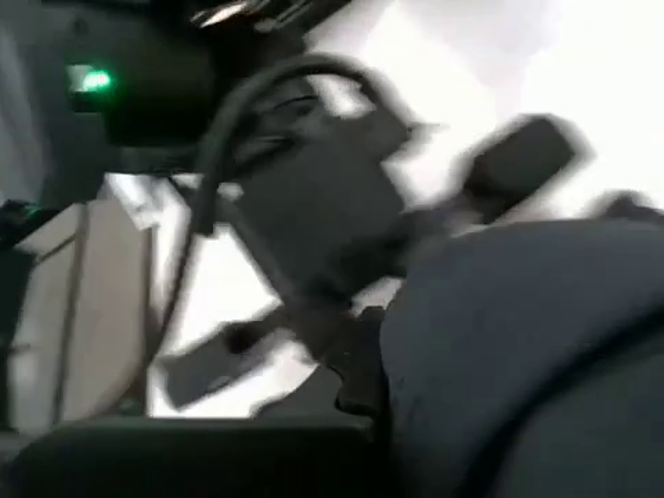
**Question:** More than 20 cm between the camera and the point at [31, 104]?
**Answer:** no

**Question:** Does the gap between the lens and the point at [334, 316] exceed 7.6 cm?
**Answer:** yes

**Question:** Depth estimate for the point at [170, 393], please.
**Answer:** 18.9 cm

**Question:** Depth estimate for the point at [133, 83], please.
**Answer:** 14.6 cm

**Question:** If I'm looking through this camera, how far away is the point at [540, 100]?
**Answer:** 26.3 cm

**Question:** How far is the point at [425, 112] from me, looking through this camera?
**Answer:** 30.7 cm

